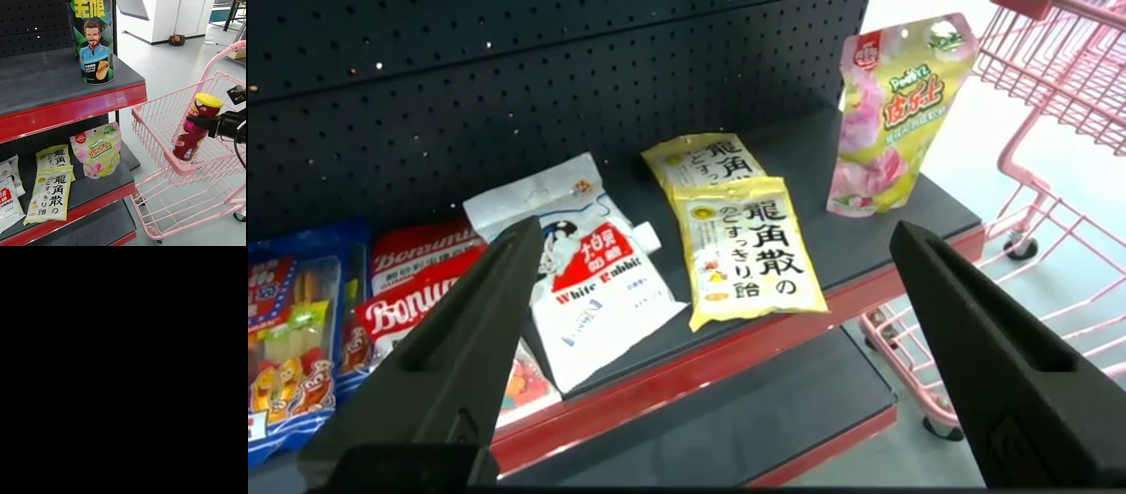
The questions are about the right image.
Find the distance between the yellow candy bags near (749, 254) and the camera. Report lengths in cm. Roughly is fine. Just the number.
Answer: 45
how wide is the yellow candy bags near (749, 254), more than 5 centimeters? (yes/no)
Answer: yes
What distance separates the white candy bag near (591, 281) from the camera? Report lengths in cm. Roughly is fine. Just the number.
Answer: 41
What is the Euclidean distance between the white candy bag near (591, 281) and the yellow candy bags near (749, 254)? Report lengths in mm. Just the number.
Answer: 157
